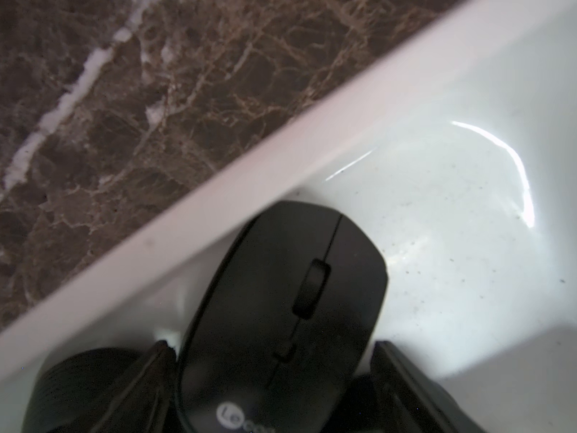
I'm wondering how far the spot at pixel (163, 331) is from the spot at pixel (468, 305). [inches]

Approximately 4.9 inches.

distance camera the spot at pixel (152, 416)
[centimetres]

Approximately 7.0 centimetres.

